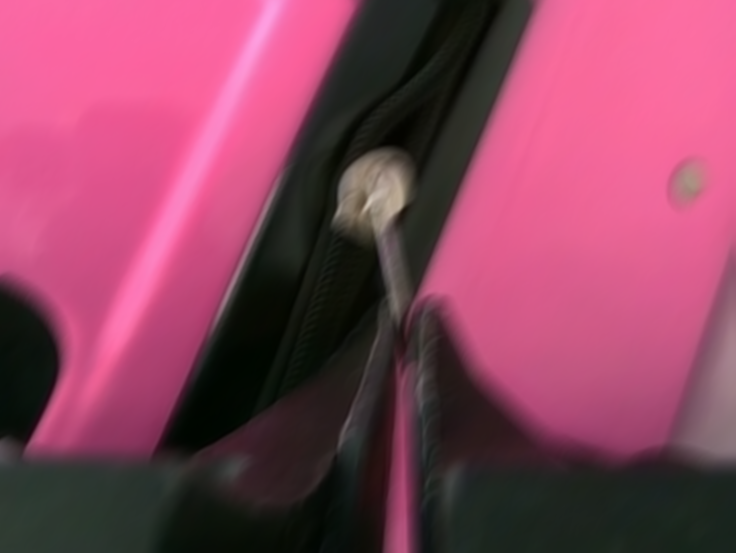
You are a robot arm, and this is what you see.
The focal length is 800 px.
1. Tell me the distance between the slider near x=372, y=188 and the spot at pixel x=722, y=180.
109mm
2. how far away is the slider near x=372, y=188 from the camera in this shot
153mm
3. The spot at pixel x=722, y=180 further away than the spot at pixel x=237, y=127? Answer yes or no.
yes
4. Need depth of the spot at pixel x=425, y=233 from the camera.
165mm
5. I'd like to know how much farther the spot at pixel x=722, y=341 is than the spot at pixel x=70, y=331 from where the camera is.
69mm
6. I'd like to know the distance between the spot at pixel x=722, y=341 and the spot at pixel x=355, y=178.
126mm
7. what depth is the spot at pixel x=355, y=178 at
154mm
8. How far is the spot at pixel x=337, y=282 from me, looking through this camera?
156mm
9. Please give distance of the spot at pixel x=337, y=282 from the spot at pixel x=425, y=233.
23mm
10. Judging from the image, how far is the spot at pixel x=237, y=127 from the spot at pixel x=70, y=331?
47mm
